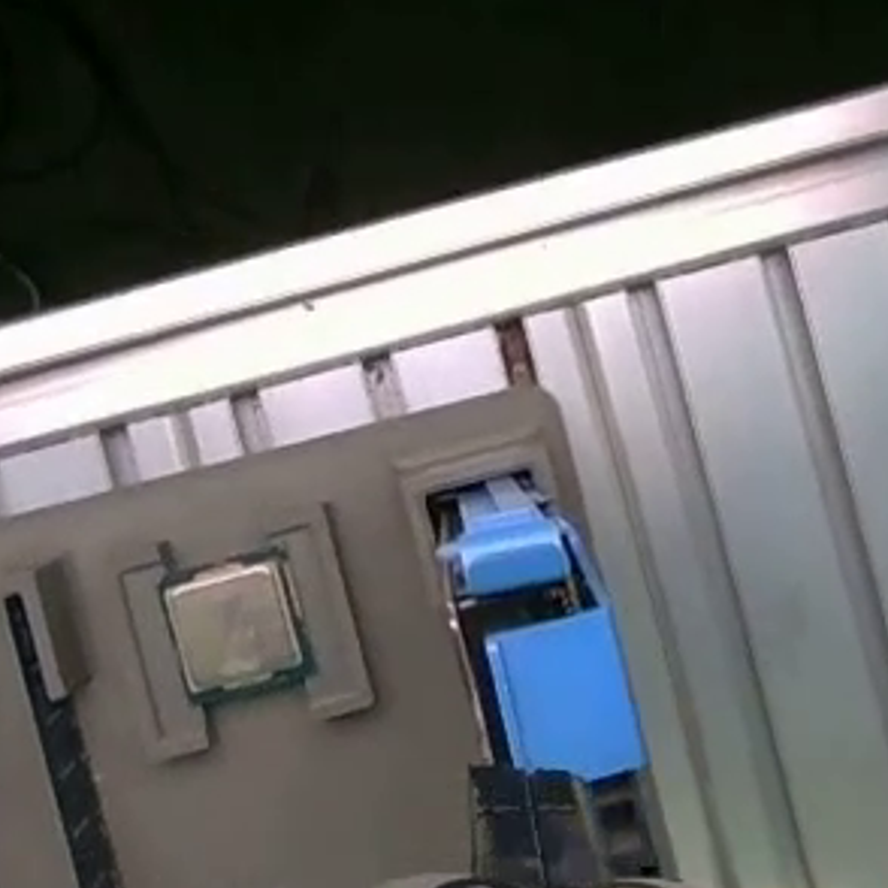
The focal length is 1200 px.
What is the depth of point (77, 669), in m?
0.330
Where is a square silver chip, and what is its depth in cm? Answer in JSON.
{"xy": [237, 626], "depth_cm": 32.9}
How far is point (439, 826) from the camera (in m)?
0.341
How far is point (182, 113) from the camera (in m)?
1.180
